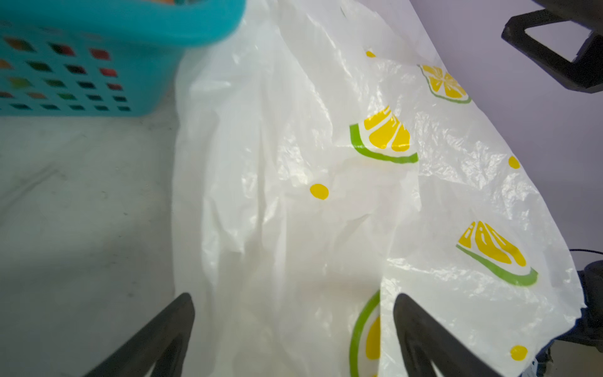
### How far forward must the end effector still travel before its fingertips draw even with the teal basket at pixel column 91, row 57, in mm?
Around 37mm to go.

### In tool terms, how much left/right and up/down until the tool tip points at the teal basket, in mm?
Go 81mm to the left and 93mm up.

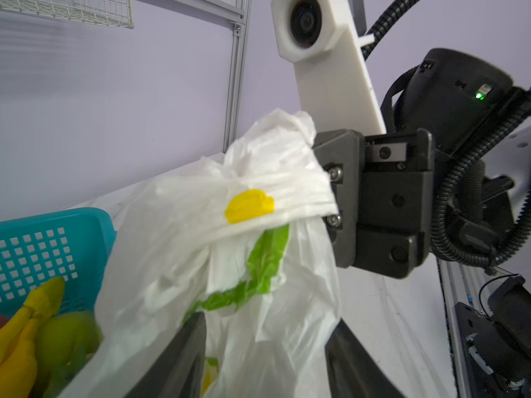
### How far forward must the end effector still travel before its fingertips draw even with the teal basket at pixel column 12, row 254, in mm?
Around 156mm to go.

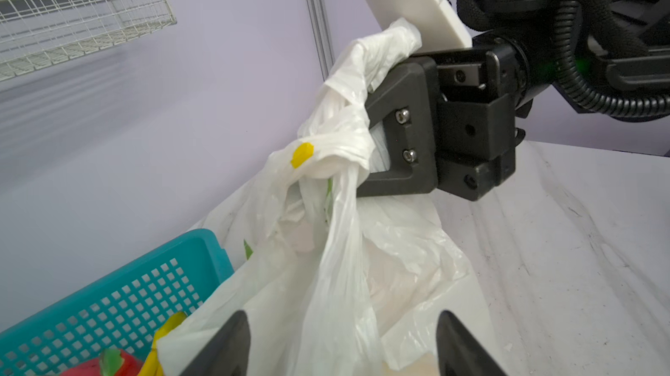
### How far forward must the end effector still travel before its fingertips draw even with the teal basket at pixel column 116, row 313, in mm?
Around 166mm to go.

